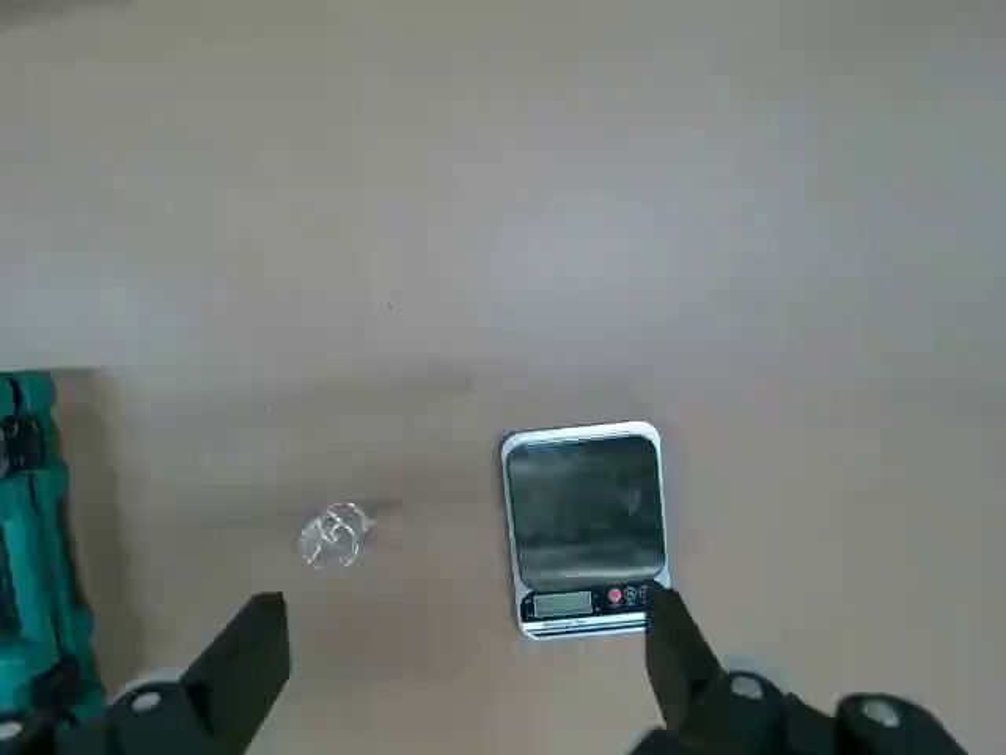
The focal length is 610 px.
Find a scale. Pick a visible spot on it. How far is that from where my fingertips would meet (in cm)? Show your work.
Where the fingertips would meet: at (471, 593), depth ≈ 15.6 cm
Scale: at (582, 486), depth ≈ 55.9 cm
Forward = object depth - fingertip depth = 55.9 - 15.6 = 40.3 cm
Right of the fingertips ≈ 7.9 cm
Down from the fingertips ≈ 4.3 cm
Straight-line distance = √(forward² + right² + down²) = √(40.3² + 7.9² + 4.3²) = 41.3 cm
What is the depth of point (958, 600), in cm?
59.8
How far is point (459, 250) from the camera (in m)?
0.557
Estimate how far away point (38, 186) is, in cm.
54.6
